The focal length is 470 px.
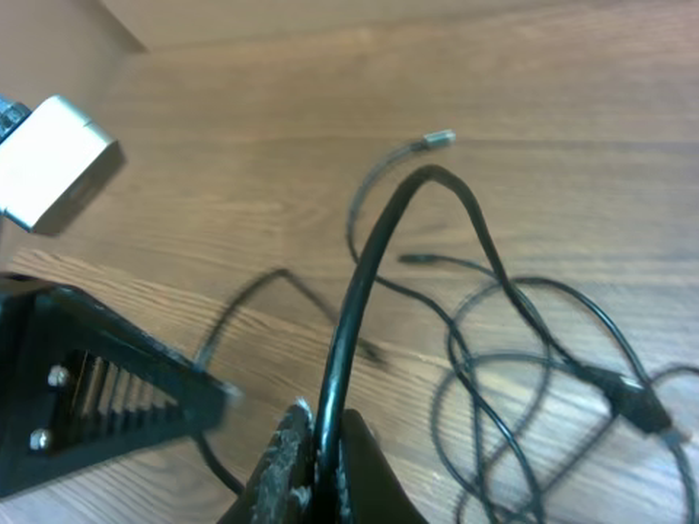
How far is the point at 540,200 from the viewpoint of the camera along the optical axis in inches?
15.71

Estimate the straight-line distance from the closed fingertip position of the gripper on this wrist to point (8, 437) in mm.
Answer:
118

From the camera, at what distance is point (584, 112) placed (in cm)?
41.5

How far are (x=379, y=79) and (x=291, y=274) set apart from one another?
24.5 centimetres

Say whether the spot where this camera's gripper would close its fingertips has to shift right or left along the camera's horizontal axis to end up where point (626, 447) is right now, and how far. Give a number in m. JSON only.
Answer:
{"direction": "right", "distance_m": 0.182}

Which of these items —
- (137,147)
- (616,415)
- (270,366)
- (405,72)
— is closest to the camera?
(616,415)

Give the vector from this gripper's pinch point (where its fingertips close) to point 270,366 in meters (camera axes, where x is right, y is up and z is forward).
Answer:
(-0.072, -0.063, 0.348)

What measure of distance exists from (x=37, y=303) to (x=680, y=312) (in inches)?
14.68

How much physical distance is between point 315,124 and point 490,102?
196 mm

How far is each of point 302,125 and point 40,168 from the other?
42.7 cm

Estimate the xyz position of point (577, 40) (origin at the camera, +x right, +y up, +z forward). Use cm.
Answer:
(21.5, 21.0, 44.8)

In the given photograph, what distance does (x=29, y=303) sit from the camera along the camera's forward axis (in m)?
0.14

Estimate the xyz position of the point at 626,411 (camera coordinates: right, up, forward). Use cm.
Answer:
(18.4, -9.9, 31.7)

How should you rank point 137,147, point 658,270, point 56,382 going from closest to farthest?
point 56,382
point 658,270
point 137,147

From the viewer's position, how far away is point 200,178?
59.5cm

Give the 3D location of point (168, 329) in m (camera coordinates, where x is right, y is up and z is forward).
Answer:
(-0.200, -0.075, 0.514)

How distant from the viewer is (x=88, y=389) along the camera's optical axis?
0.17 m

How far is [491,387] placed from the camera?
357mm

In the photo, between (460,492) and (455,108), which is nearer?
(460,492)

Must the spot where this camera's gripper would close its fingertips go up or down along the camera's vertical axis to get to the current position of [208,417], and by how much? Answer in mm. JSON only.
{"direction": "down", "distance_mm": 27}

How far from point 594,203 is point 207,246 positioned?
1.294 feet

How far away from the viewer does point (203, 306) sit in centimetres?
50.8

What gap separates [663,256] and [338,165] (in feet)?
1.00

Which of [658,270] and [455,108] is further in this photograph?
[455,108]

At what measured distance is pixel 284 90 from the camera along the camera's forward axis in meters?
0.59

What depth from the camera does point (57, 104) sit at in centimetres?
15.3
